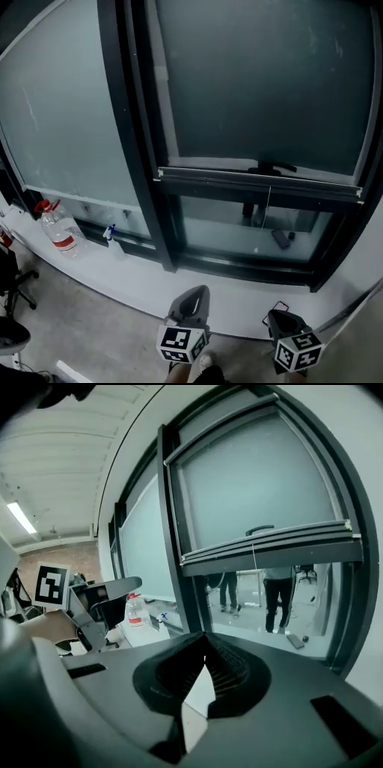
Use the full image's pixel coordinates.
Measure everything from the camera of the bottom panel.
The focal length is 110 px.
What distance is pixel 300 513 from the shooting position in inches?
11.25

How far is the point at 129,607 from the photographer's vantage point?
1.18 meters

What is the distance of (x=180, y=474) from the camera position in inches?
26.03

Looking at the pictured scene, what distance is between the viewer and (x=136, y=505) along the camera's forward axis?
1.26 m

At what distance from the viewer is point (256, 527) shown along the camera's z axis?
0.42 metres

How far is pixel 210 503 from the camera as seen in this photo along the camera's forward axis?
56.8 cm

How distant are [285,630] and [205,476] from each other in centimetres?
101.0

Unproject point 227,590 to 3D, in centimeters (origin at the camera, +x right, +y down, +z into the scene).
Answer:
(21.1, 8.3, 64.4)

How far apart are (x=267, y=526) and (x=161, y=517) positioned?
641mm

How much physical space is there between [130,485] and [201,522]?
1.72 meters

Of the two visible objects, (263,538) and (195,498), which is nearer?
(263,538)

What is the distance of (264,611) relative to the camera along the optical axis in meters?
0.52

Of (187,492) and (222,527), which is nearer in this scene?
(222,527)

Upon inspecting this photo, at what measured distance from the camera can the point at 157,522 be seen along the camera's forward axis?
944 millimetres

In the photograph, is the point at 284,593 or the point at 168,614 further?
the point at 168,614

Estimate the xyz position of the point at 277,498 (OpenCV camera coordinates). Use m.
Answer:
(0.348, -0.333, 0.334)

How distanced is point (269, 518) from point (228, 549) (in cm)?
22.5
